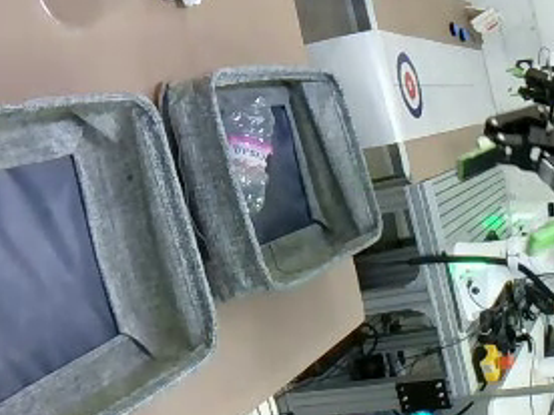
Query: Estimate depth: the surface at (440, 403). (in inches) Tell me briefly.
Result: The surface at (440, 403) sits 75.8 inches from the camera.
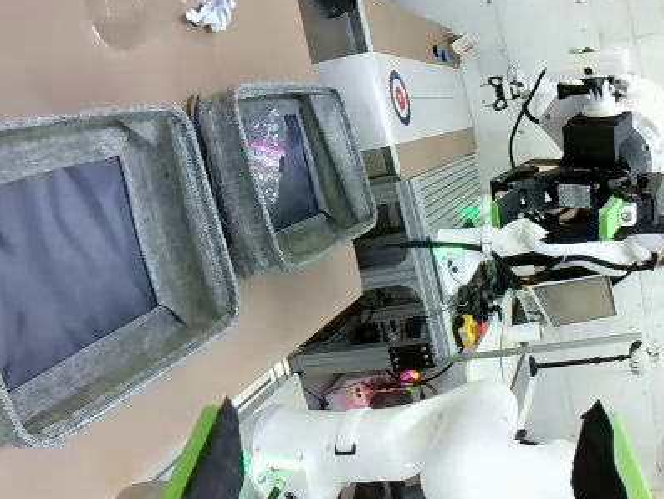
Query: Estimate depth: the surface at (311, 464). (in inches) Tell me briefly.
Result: The surface at (311, 464) sits 34.1 inches from the camera.
